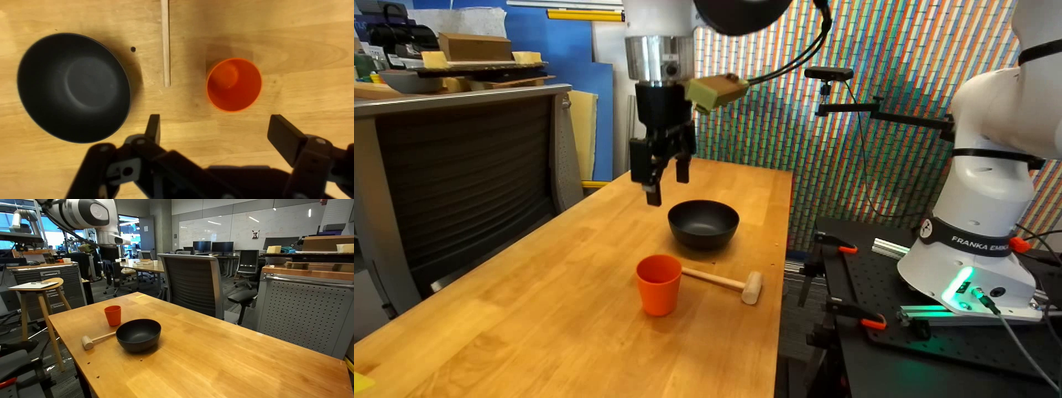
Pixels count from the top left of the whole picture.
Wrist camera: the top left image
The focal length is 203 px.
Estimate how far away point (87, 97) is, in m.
0.372
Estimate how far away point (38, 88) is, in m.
0.340
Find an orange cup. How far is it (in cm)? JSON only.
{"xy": [235, 85], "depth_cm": 34.6}
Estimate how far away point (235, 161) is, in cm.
40.3
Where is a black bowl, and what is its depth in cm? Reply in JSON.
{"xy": [74, 88], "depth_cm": 36.7}
